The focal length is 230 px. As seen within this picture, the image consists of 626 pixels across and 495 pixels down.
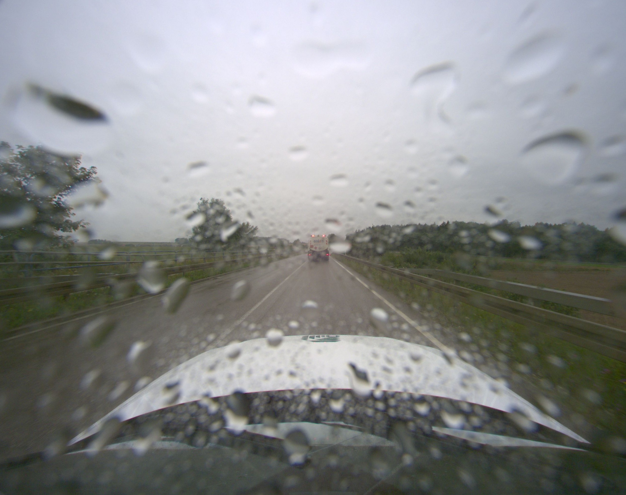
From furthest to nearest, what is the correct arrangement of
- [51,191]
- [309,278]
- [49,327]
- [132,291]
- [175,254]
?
1. [309,278]
2. [175,254]
3. [51,191]
4. [132,291]
5. [49,327]

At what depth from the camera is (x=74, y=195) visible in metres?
11.3

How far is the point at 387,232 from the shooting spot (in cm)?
3244

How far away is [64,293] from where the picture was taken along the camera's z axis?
5739 mm

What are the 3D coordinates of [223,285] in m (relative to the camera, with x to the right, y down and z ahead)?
(-3.93, 1.62, 9.79)

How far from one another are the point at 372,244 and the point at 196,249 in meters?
22.8

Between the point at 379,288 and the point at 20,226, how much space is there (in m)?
15.3

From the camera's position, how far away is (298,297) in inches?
281

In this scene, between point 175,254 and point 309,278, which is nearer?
point 175,254

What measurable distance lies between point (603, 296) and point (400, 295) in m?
72.5

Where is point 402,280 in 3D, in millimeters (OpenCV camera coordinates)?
(3410, 1369, 9409)

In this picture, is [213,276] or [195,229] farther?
[195,229]

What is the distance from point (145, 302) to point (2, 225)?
25.8 ft

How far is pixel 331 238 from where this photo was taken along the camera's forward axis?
26449 millimetres

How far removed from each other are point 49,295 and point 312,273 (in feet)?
71.6

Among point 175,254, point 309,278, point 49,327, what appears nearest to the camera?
point 49,327

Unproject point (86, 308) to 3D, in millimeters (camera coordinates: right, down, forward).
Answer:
(-5732, 1517, 5814)

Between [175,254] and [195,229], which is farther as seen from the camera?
[195,229]

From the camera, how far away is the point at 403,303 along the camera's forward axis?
6.30m

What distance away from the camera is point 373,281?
32.9 ft

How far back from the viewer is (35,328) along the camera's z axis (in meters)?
4.78

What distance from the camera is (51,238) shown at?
1104 centimetres

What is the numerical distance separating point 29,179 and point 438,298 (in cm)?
1723
